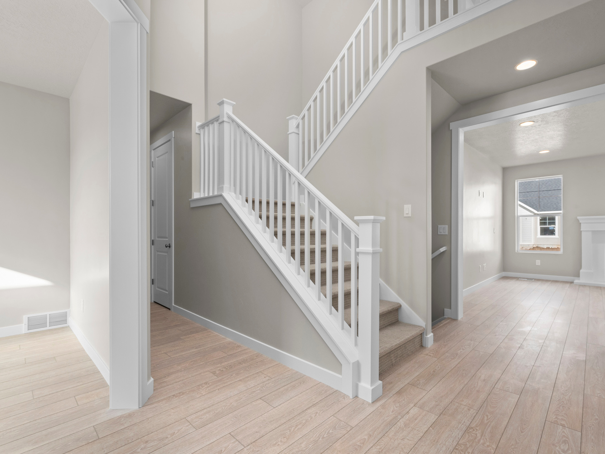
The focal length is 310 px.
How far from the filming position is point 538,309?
4048mm

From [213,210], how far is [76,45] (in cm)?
176

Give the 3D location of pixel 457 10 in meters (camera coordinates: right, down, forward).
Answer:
(1.42, -1.98, 2.78)

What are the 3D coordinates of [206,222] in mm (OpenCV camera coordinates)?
(-1039, -55, 3376)

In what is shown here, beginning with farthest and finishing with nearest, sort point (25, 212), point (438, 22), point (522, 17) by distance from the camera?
point (25, 212) → point (438, 22) → point (522, 17)

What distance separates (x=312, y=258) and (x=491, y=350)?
5.94ft

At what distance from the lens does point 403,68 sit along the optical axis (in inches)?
116

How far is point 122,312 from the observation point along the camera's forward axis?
190 cm

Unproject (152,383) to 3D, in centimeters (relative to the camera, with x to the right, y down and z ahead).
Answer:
(-99, 103, 205)

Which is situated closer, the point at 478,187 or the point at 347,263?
the point at 347,263

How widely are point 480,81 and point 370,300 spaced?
8.52 ft

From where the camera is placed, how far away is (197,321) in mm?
3526

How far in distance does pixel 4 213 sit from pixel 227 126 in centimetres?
246

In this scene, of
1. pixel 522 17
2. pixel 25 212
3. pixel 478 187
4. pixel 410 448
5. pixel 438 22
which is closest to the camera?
pixel 410 448

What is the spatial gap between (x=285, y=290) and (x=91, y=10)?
98.3 inches

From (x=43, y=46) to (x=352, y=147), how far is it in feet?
9.43

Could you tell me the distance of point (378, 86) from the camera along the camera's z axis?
10.3ft

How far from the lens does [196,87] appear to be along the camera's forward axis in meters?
3.80

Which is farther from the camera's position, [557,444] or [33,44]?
[33,44]

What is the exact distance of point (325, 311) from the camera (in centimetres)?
223

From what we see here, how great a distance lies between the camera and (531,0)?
2.19 metres

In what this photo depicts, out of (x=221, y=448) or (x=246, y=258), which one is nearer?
(x=221, y=448)

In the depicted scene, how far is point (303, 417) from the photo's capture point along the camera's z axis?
178cm
